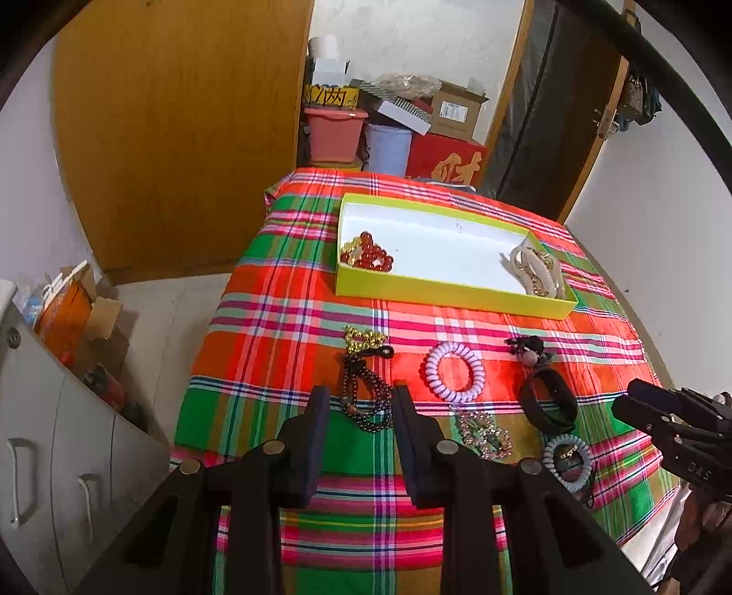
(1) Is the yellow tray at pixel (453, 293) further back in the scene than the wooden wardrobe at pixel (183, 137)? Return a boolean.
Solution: False
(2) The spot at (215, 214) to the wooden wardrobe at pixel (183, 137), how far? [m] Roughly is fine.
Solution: 0.27 meters.
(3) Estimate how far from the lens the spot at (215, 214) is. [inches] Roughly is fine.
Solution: 29 inches.
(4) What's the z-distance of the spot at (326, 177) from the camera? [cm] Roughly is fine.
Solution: 43 centimeters.
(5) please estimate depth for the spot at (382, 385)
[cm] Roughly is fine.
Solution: 20 centimeters.
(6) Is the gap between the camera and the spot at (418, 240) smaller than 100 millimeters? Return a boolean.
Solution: False
